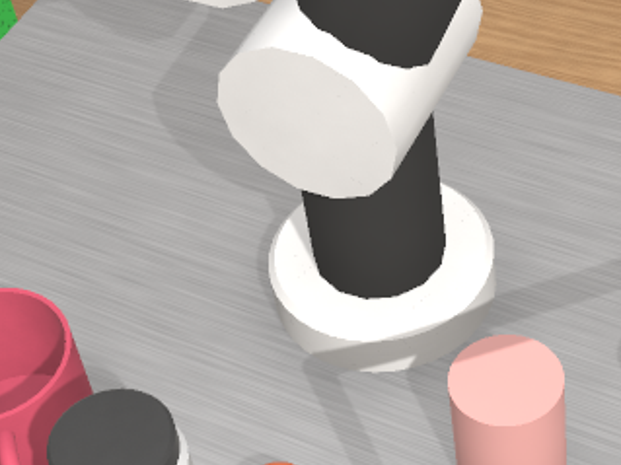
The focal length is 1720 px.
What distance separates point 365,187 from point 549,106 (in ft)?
0.88

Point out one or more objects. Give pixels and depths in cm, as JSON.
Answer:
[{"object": "cylinder", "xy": [509, 421], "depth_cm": 82.9}]

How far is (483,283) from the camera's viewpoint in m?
0.94

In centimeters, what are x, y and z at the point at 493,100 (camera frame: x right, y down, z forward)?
(11.6, -8.4, 108.9)

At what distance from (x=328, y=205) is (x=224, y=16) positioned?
0.32m

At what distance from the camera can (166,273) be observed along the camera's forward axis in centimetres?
102.3

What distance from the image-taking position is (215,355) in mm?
976

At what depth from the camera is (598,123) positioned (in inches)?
41.83

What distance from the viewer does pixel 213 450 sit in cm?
93.0

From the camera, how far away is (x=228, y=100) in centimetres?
84.5

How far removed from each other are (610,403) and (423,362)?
10.4 centimetres

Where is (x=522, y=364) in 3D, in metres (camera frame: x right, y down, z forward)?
(0.105, 0.066, 0.851)

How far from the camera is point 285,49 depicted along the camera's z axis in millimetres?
799

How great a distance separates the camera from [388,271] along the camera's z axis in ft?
3.04
